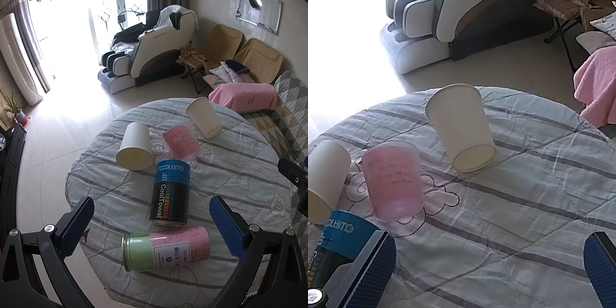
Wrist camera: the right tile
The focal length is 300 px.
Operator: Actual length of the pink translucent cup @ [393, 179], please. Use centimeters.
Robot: 8.5
